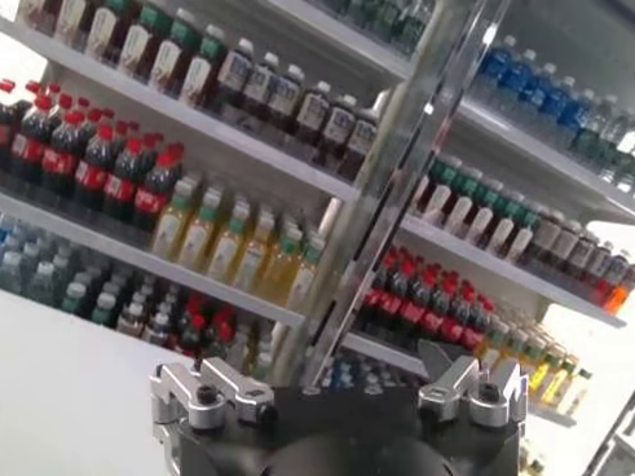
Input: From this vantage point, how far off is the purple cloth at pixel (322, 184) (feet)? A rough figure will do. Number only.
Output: Purple cloth not found.
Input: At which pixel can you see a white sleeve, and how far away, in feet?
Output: No white sleeve in view.
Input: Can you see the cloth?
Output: Nope.
